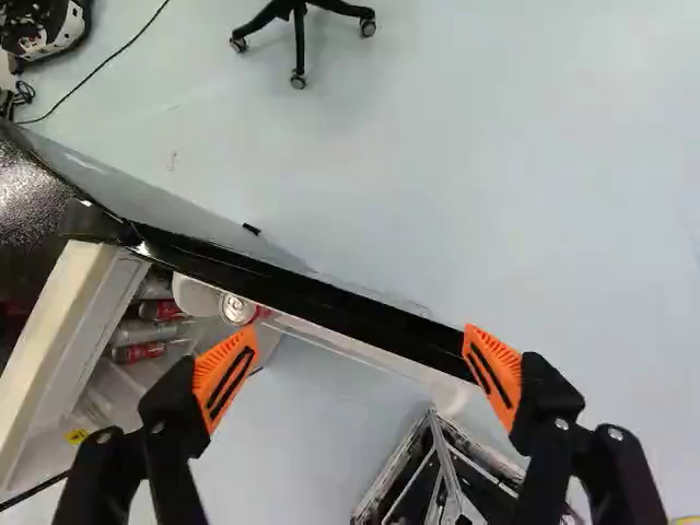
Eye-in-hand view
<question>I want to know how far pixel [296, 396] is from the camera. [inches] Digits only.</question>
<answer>41.3</answer>
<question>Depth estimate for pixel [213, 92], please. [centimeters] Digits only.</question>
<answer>125.9</answer>
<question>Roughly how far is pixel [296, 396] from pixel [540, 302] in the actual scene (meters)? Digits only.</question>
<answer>1.003</answer>
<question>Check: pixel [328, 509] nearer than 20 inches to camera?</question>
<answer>no</answer>
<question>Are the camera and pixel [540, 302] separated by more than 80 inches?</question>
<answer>no</answer>
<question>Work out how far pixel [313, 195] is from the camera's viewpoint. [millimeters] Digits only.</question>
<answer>1132</answer>
